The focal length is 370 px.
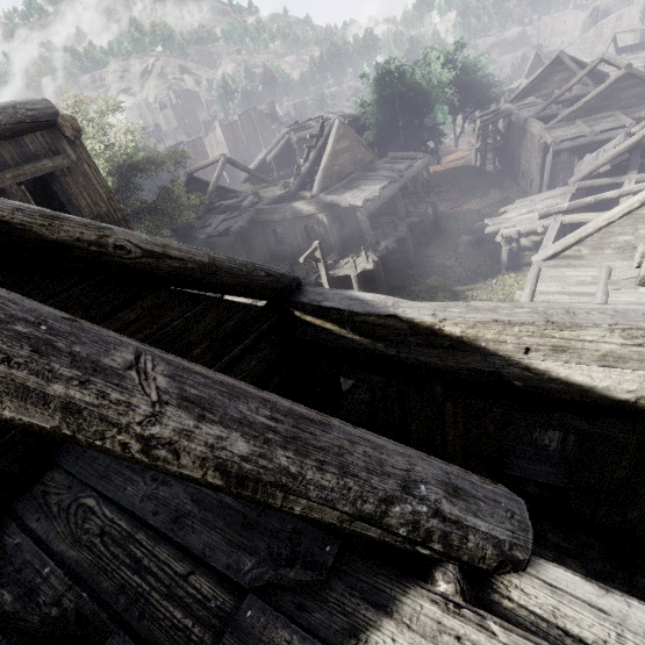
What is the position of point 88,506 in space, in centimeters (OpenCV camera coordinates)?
(-154, 121, 234)

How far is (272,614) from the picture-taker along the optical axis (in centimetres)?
160

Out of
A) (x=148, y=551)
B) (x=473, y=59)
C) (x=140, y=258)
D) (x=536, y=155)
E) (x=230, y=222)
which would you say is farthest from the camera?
(x=473, y=59)

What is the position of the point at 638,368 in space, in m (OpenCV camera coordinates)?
(2.51, 0.37, 3.09)

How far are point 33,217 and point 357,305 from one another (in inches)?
123

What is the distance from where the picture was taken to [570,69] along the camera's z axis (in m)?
37.1

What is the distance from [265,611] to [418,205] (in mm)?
26231

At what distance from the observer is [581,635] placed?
1496mm

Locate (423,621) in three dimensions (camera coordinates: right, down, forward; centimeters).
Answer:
(41, 121, 151)

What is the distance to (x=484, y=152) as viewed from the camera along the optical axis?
3792 cm

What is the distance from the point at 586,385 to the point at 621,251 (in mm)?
13859

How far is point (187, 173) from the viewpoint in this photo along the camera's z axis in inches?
1136

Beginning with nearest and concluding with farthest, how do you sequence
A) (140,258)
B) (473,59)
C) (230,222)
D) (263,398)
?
(263,398) < (140,258) < (230,222) < (473,59)

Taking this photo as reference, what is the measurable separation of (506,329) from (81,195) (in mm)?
7743

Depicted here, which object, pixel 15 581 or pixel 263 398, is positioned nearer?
pixel 263 398

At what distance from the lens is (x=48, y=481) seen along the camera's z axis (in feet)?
8.54

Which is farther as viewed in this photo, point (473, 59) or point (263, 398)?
point (473, 59)

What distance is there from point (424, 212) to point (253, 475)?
2637cm

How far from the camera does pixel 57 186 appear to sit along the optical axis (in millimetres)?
6917

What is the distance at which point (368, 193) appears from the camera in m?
19.7

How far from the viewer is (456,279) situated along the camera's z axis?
21.4m

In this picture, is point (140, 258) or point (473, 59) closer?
point (140, 258)

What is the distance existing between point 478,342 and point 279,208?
1868 centimetres
